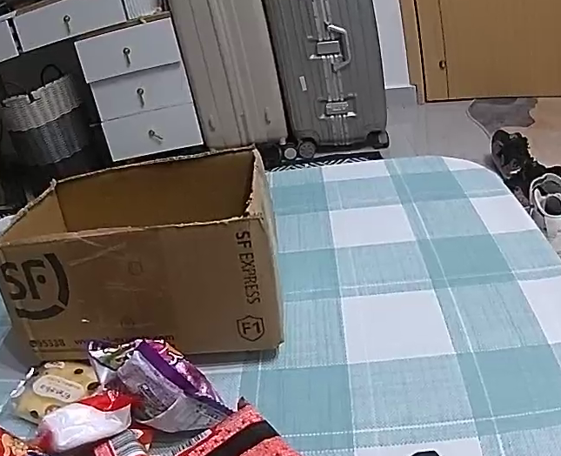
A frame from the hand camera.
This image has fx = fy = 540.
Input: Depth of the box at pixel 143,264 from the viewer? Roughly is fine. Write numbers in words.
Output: thirteen inches
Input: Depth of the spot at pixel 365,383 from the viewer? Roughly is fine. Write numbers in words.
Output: thirteen inches
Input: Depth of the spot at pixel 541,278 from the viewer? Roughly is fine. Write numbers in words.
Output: sixteen inches
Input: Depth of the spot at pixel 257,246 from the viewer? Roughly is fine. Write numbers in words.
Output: thirteen inches
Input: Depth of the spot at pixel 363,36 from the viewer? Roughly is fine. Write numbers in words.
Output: sixty-seven inches
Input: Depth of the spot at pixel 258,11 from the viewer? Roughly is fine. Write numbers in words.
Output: sixty-six inches
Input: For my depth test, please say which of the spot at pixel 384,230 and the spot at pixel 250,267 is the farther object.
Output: the spot at pixel 384,230
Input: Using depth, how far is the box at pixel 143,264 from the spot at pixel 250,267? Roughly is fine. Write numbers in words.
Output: three inches
